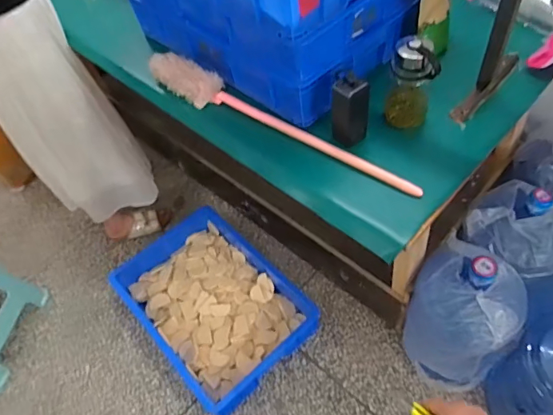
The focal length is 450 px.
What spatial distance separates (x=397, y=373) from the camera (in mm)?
1245

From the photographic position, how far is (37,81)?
3.685ft

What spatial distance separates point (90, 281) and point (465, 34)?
4.475 ft

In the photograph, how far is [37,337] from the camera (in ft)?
4.796

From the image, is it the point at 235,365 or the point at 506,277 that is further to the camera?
the point at 235,365

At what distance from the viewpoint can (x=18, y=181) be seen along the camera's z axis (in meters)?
1.831

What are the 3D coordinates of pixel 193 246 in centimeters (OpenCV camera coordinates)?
(-27.9, 13.3, 153.3)

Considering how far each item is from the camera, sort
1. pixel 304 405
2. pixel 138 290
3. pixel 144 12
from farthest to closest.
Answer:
pixel 138 290, pixel 304 405, pixel 144 12

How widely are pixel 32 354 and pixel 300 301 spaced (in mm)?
855

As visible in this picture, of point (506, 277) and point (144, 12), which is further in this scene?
point (144, 12)

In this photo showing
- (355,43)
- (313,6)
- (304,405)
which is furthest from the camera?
(304,405)

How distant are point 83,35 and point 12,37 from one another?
0.750ft

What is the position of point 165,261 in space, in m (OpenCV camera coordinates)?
(-0.375, 0.184, 1.534)

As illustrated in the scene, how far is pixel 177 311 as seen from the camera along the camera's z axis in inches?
54.93

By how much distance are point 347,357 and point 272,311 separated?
259mm

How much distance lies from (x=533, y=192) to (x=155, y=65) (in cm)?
90.7

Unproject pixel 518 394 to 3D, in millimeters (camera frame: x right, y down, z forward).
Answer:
(561, 434, 1016)

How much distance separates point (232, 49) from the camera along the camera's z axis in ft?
2.950

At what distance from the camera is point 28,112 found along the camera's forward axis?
3.816 feet

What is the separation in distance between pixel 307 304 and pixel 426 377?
387 millimetres

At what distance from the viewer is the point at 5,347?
4.635ft

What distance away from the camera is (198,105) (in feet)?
3.167

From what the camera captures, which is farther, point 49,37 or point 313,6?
point 49,37
